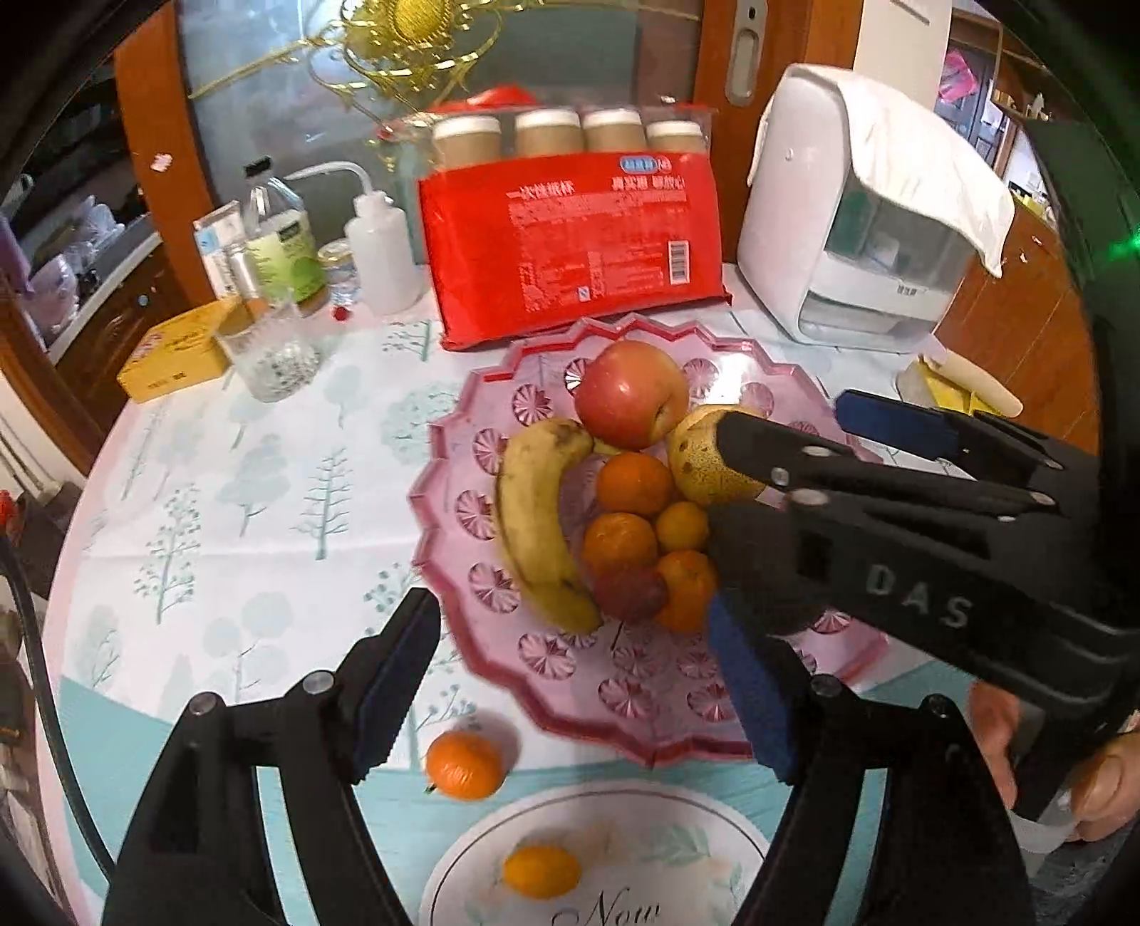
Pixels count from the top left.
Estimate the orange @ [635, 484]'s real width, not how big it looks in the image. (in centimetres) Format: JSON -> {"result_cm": 4.6}
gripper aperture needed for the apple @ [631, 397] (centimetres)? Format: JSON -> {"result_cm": 6.7}
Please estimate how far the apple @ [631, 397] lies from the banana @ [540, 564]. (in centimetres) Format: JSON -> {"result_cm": 11.0}
